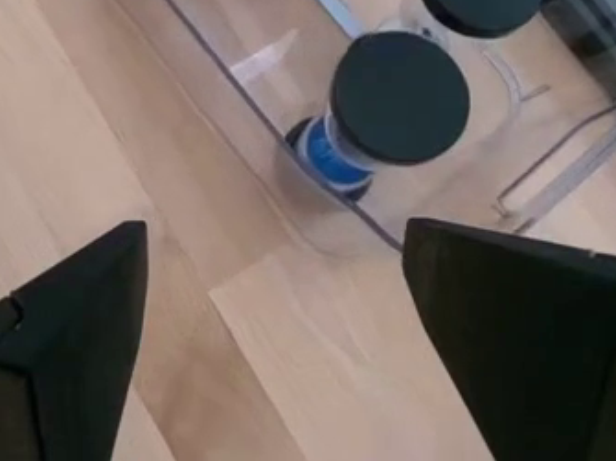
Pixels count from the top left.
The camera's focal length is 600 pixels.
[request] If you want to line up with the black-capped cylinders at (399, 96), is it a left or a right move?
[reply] right
